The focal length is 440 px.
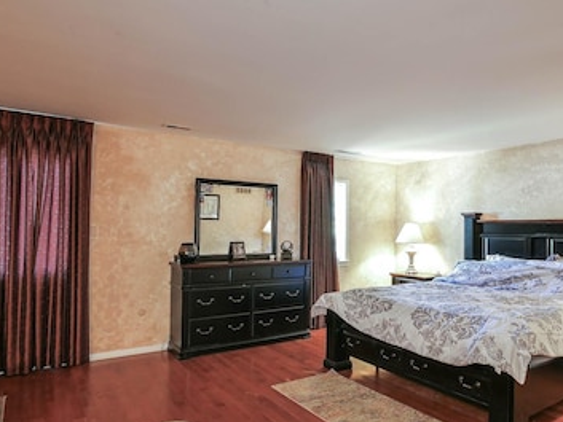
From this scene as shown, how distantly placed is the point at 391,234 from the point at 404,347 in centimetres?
359

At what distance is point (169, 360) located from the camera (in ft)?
15.3

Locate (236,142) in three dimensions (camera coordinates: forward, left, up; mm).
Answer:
(5531, 502, 819)

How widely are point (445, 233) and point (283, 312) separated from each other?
8.21 ft

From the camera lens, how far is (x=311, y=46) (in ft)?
8.38

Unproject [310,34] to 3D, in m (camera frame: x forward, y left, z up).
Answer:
(2.39, -0.17, 0.93)

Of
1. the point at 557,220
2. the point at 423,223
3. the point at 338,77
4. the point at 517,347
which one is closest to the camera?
the point at 517,347

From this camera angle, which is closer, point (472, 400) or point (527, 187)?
point (472, 400)

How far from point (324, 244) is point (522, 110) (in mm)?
3139

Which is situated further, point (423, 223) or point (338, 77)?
point (423, 223)

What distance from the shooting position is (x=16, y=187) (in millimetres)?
4414

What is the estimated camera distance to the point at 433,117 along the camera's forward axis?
3926 mm

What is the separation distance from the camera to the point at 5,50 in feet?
9.49

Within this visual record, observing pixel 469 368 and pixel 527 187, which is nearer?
pixel 469 368

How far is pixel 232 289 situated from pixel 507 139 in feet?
11.5

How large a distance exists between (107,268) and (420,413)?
3.42 meters

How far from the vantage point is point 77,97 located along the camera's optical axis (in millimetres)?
3867

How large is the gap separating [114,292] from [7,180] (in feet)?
4.66

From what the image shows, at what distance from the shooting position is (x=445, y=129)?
438cm

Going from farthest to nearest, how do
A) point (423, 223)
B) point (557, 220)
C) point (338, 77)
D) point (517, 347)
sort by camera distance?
point (423, 223), point (557, 220), point (338, 77), point (517, 347)

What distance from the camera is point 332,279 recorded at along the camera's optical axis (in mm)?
6041

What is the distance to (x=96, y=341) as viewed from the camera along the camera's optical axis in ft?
15.7

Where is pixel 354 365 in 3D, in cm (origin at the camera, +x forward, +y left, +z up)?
(428, -75, -155)
